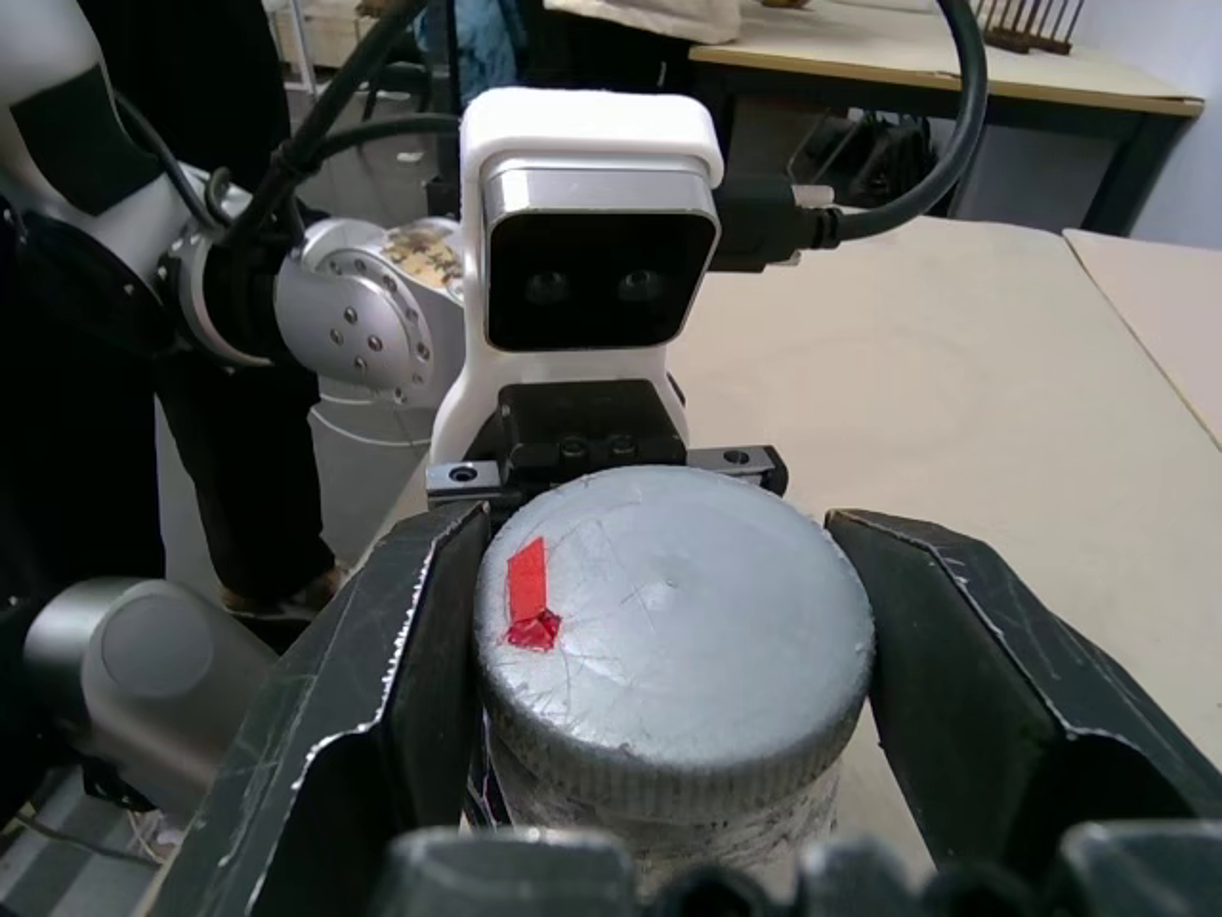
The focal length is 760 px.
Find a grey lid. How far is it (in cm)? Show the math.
Location: (697, 688)
Endpoints: (478, 642), (871, 642)
Size in pixels = 871 − 478 = 393 px
Physical size ≈ 4.3 cm
Depth = focal length × physical size ÷ size in pixels = 760 × 4.3 ÷ 393 = 8.3 cm
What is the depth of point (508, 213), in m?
0.122
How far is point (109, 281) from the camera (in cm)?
27.7
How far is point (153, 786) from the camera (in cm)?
37.2
